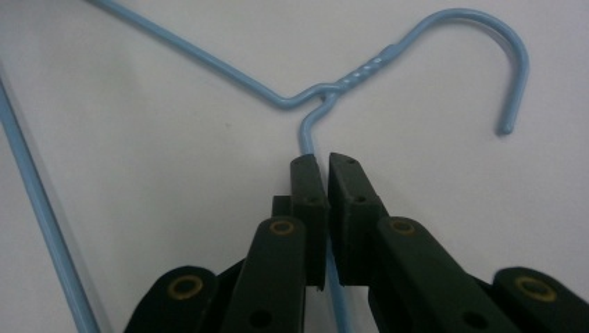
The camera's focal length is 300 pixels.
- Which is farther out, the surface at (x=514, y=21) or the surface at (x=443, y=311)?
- the surface at (x=514, y=21)
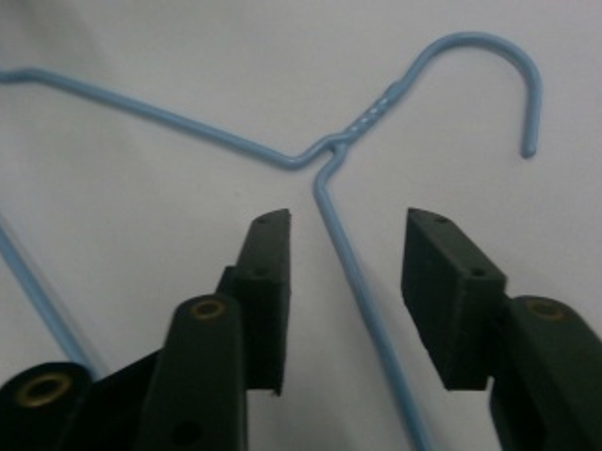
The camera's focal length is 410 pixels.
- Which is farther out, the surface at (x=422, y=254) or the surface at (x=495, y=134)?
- the surface at (x=495, y=134)
